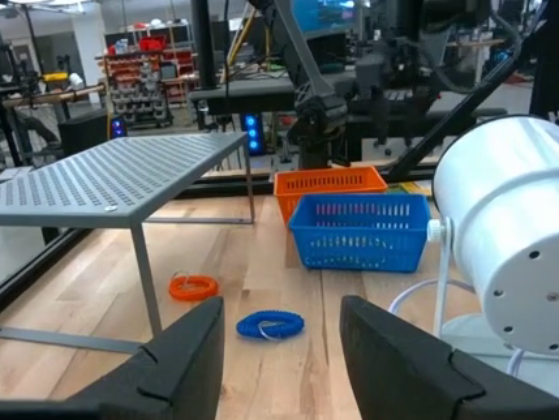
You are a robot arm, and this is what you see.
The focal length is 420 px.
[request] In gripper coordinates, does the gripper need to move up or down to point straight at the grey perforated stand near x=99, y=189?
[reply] down
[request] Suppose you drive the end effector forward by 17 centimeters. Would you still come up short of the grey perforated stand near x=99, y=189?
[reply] yes
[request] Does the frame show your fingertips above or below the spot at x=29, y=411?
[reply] above
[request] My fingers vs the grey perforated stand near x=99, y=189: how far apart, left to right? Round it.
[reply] 0.15 meters left
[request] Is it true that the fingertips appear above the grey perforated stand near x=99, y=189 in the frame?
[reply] no
